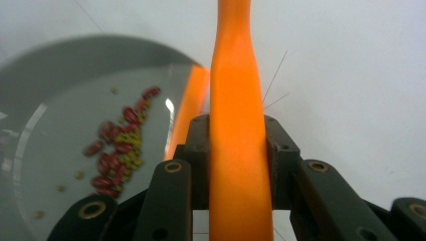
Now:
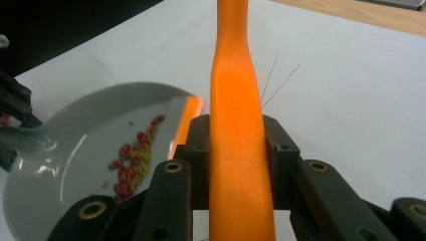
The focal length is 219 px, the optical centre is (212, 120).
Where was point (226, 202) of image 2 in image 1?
moved
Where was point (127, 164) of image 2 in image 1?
[109, 150]
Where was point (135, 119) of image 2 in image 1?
[120, 87]
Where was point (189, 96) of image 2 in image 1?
[193, 65]
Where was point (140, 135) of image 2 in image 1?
[127, 110]
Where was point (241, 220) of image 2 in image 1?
moved
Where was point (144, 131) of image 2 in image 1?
[132, 106]
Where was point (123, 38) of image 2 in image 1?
out of view
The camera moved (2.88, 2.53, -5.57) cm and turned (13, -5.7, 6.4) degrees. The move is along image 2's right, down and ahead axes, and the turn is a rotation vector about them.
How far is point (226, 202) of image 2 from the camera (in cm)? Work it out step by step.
In image 1: it moved, so can't triangulate
Estimated depth ≈ 7.5 cm
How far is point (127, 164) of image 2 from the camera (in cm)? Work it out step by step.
In image 1: (109, 150)
Lens distortion: small
With the camera's turn undone = (109, 150) rotated by (-13, 5.7, -6.4) degrees = (136, 211)
Shift in y = 211 − 164 = 47 px
Pixels from centre = 211 − 120 = 91 px
Depth = (focal length × move down − pixels from centre × move ahead) / shift = (219 × 2.53 − 91 × (-5.57)) / 47 = (554.07 − (-506.87)) / 47 = 1060.94 / 47 = 22.6 cm
